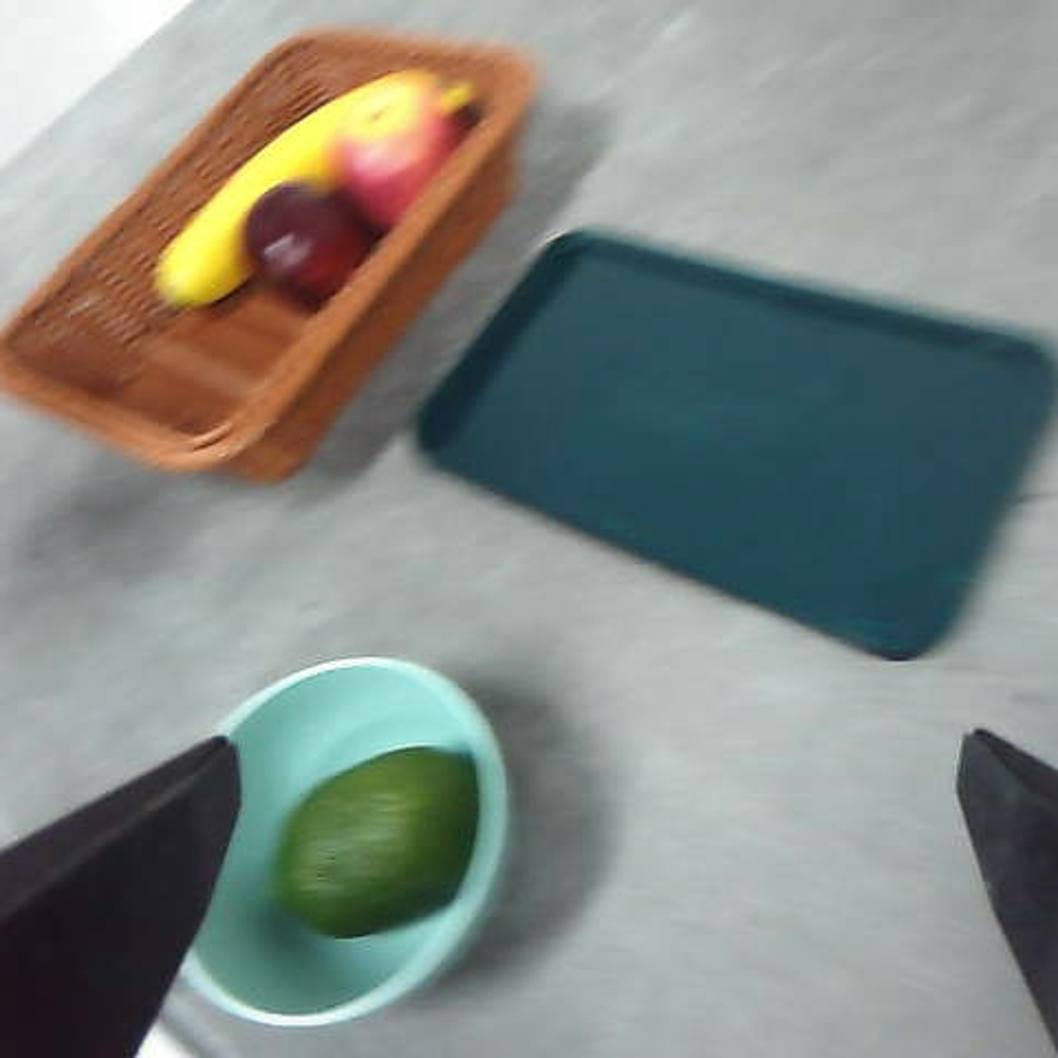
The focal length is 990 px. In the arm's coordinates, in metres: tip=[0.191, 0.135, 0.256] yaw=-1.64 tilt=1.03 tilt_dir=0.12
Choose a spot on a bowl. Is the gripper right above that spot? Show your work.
Bowl: pixel (296, 728)
Where the gripper would land: below the image
Error right in the image: about -0.176 m
Error up in the image: about 0.109 m
Image right, in the arm's axes = (cos(yaw), sin(yaw)) = (cos(-1.64), sin(-1.64)) = (-0.069, -0.998)
Image up, in the arm's axes = (-sin(yaw), cos(yaw)) = (0.998, -0.069)
Move = error right * image right + error up * image up = -0.176 * (-0.069, -0.998) + 0.109 * (0.998, -0.069) = (0.121, 0.168) m
Goal = tip + move = (0.191, 0.135) + (0.121, 0.168) = (0.312, 0.303) m
Distance to move = sqrt(0.121^2 + 0.168^2) = 0.207 m
Lined up (within 0.02 m)? 0.207 >= 0.02, so no
